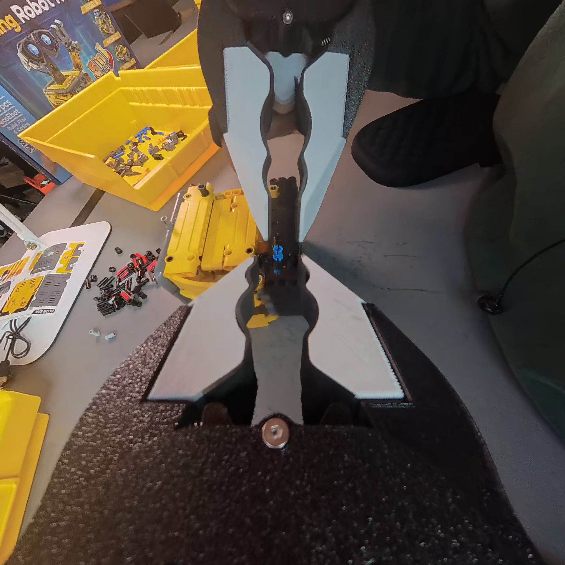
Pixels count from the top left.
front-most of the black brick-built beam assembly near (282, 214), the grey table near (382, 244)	the black brick-built beam assembly
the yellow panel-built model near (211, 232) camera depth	18.9 centimetres
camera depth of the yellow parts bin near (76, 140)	45.5 centimetres
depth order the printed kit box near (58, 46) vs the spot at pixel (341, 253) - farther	the printed kit box near (58, 46)
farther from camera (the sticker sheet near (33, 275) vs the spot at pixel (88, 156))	the sticker sheet near (33, 275)
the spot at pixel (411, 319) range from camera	20.1 centimetres
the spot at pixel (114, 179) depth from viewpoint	32.4 centimetres
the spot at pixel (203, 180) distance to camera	38.3 centimetres
